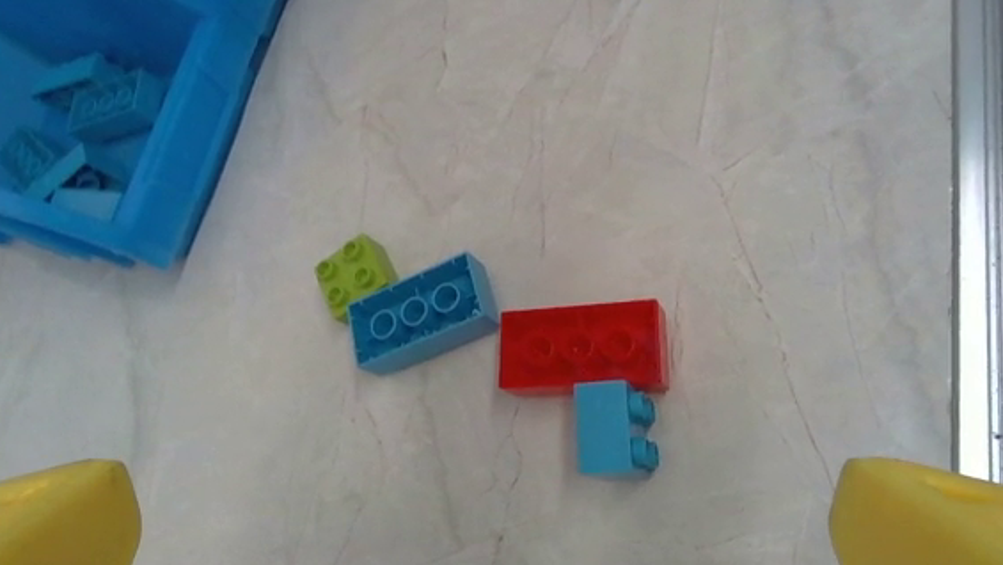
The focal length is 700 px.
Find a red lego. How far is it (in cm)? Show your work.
Pixel: (552, 347)
Endpoints: (501, 351), (666, 345)
Size in the image = √((666 - 501)² + (351 - 345)²) = 165 px
Physical size ≈ 6.4 cm
Distance = focal length · physical size / size in the image = 700 · 6.4 / 165 = 27.2 cm
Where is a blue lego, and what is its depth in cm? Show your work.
Pixel: (439, 310)
Endpoints: (355, 345), (491, 287)
Size in the image = √((491 - 355)² + (345 - 287)²) = 148 px
Physical size ≈ 6.7 cm
Distance = focal length · physical size / size in the image = 700 · 6.7 / 148 = 31.7 cm
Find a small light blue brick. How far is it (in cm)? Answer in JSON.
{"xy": [107, 111], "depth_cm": 45.4}
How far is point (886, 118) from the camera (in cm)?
27.3
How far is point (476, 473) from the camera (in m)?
0.289
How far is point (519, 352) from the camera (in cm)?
27.8
